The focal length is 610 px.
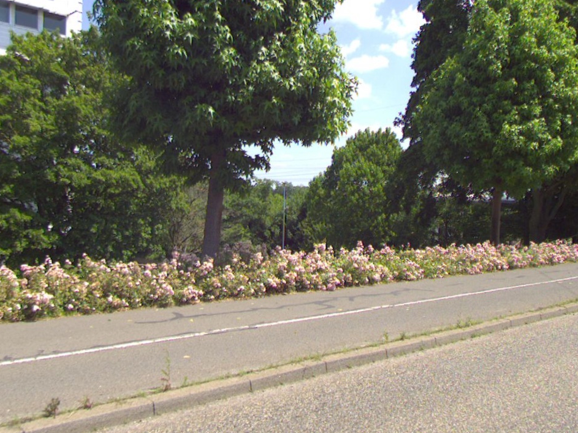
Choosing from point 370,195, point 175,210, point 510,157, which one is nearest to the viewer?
point 510,157

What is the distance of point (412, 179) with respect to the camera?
87.5 feet

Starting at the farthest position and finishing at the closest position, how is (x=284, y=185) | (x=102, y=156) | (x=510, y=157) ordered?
1. (x=284, y=185)
2. (x=102, y=156)
3. (x=510, y=157)

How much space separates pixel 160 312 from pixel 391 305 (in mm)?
3486

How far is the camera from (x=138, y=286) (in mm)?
8797

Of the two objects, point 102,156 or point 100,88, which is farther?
point 102,156

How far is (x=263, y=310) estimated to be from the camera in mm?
8458

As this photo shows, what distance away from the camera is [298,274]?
10.7 m

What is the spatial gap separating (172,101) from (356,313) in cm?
452

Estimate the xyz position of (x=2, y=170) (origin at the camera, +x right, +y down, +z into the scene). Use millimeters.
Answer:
(-9568, -1479, 19500)

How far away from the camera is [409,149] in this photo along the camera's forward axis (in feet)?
82.4

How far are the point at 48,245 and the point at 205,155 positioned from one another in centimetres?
1495

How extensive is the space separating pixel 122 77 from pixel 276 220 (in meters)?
57.3

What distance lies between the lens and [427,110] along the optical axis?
19.7 meters

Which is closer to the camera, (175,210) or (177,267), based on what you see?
(177,267)

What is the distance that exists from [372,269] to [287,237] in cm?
5288

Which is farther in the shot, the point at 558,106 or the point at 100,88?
the point at 558,106

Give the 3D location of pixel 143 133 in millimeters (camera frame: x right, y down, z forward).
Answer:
(-2591, -1410, 10589)

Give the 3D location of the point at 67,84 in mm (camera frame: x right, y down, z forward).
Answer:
(-9111, -5206, 24185)

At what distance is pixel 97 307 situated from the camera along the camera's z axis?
26.2ft

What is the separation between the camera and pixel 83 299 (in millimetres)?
7853

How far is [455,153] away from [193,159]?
952 cm

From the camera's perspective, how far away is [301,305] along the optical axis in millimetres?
9018
